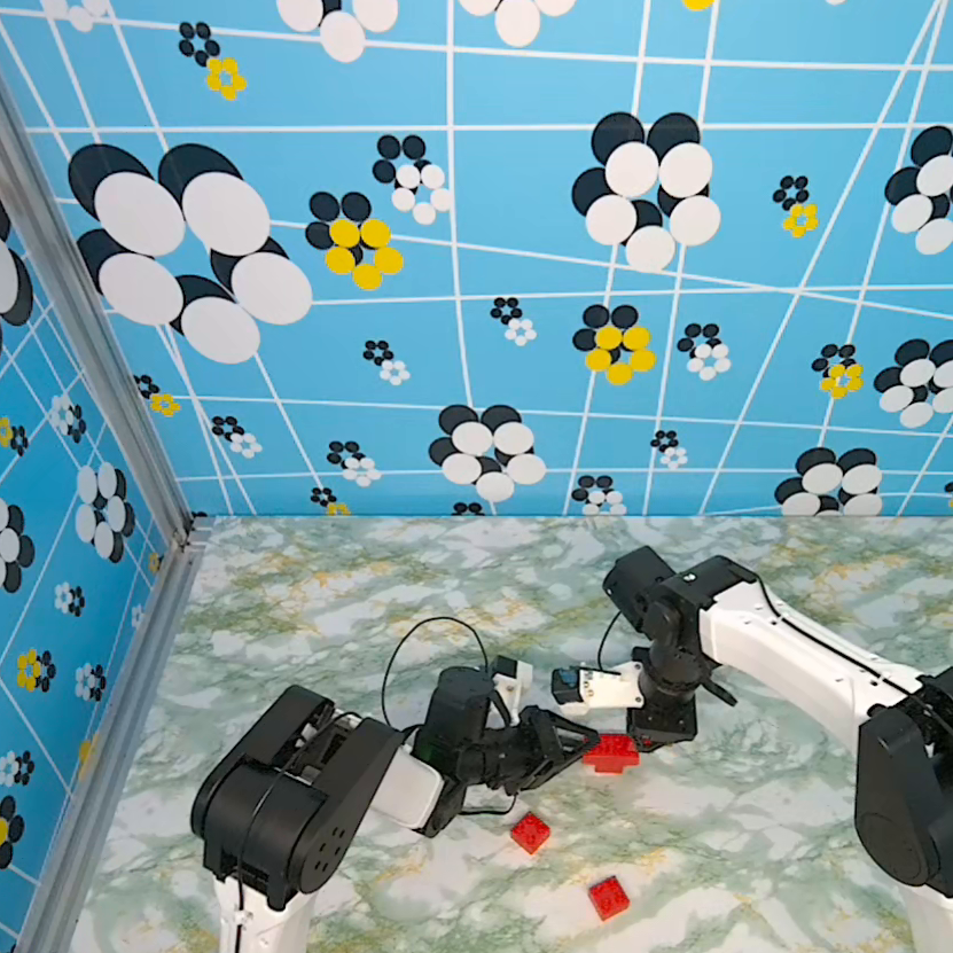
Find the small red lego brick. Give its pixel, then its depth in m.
(610, 900), 0.866 m
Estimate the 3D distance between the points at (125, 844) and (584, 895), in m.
0.51
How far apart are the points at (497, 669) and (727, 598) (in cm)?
33.6
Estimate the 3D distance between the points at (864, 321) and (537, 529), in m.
0.50
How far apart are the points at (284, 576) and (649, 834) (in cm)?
60.3
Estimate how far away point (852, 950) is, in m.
0.85
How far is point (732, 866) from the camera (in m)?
0.91
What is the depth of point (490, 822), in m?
0.94
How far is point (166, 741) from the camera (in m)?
1.01
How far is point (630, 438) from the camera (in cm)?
116.1
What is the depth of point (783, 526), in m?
1.24
